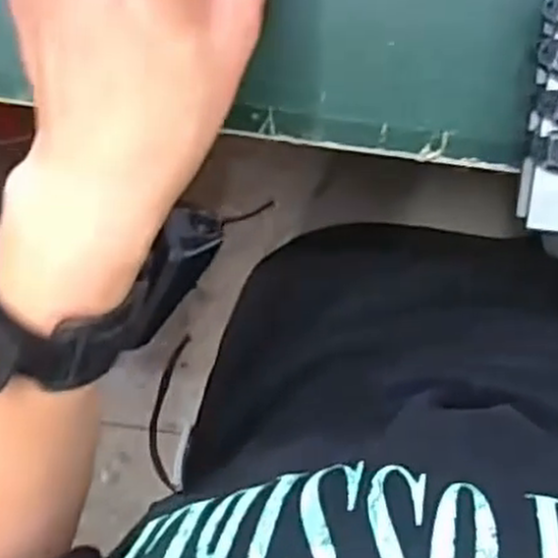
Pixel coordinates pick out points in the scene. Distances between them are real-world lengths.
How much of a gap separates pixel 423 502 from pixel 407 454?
23 millimetres

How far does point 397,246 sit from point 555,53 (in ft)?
0.609

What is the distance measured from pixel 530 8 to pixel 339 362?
0.728 ft

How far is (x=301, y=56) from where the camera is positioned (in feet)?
1.027

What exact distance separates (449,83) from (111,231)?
149 mm

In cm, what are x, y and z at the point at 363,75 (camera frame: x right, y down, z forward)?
(3.6, -8.6, 31.1)

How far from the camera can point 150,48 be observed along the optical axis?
23.6cm

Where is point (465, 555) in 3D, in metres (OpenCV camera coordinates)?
(0.055, 0.079, 0.228)

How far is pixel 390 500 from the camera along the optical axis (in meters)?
0.243

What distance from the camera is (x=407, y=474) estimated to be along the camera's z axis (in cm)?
25.2

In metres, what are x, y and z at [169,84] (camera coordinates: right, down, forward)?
(-0.034, -0.062, 0.243)

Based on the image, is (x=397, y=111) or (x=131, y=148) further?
(x=397, y=111)

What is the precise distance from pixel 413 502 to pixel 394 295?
210mm

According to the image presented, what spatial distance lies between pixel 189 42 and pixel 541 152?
14.4 cm

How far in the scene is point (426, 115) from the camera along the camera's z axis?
0.313 meters

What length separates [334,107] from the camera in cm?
31.5

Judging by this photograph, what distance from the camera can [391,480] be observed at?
250 mm

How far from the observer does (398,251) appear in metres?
0.448

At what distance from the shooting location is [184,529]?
10.55 inches
